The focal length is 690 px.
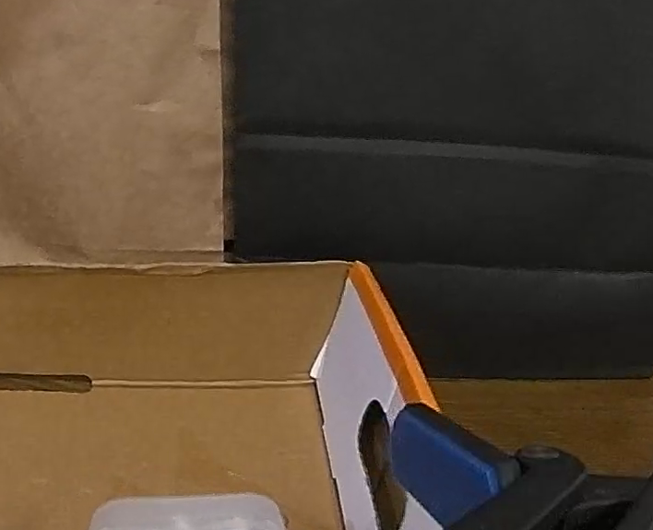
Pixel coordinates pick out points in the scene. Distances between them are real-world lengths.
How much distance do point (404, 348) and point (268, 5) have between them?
172mm

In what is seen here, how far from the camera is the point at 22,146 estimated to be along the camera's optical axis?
373 mm

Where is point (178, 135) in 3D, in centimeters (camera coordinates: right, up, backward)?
(-8.1, 7.2, -37.1)

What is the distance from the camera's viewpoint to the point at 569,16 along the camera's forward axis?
315mm

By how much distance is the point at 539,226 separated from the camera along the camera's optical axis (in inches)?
13.90

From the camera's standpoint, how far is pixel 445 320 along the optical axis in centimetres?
37.0

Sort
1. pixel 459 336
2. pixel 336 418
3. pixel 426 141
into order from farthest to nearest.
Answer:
pixel 459 336, pixel 426 141, pixel 336 418

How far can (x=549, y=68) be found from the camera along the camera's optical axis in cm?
32.4

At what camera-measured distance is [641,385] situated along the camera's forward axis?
377 mm

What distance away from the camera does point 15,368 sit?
33.5 cm

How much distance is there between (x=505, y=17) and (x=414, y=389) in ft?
0.623

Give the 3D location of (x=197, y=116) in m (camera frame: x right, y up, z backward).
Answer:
(-0.070, 0.083, -0.371)

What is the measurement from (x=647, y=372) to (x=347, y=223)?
208mm

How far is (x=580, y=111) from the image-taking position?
0.331m

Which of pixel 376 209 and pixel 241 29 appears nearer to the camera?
pixel 241 29

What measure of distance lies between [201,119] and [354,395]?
17.7cm

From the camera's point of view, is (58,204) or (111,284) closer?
(111,284)

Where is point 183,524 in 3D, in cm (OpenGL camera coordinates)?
(-4.3, -8.3, -20.4)

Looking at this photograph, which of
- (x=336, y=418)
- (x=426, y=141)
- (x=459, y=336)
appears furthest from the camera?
(x=459, y=336)

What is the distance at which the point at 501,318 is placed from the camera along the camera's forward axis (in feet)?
1.211

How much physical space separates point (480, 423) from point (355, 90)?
0.178m

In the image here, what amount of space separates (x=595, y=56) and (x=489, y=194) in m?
0.091

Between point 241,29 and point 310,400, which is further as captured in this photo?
point 310,400
